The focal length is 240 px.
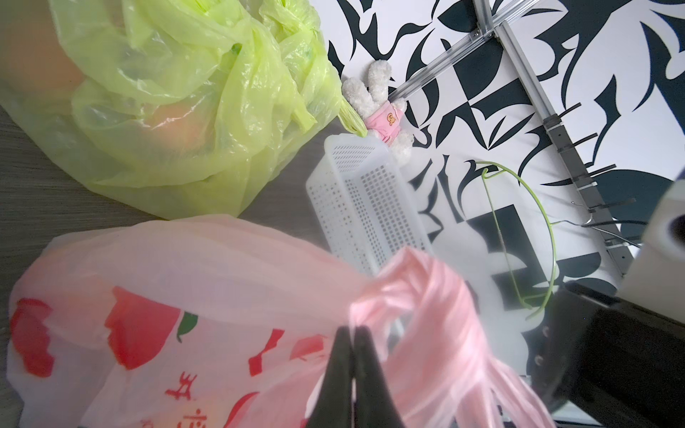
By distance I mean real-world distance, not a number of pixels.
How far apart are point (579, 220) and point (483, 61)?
487mm

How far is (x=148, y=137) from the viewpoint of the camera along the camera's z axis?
17.8 centimetres

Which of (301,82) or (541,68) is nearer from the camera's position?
(301,82)

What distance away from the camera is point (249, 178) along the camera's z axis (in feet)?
0.84

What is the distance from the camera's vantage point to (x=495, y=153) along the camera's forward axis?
0.71 metres

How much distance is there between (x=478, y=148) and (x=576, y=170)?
0.767ft

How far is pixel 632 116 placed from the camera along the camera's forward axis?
1.771ft

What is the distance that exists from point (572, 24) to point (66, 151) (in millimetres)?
963

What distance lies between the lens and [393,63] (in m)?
0.73

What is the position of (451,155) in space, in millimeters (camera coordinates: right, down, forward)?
(337, -155, 788)

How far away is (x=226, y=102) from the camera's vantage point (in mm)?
181

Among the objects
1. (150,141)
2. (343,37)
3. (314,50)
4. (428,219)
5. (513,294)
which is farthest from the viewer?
(428,219)

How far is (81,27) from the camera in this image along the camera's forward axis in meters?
0.12

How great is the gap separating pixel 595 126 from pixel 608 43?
18.2cm

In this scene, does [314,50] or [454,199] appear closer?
[314,50]

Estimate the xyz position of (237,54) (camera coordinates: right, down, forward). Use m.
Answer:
(-0.082, -0.104, 0.175)

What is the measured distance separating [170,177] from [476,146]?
0.78 m

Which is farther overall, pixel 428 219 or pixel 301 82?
pixel 428 219

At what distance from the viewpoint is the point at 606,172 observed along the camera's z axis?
0.56 metres

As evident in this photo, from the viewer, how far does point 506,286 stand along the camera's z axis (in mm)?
698

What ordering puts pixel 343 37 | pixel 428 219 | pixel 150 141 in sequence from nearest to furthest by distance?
pixel 150 141, pixel 343 37, pixel 428 219

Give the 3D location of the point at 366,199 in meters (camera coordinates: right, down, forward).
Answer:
(0.046, -0.015, 0.612)

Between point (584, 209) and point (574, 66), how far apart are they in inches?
13.27
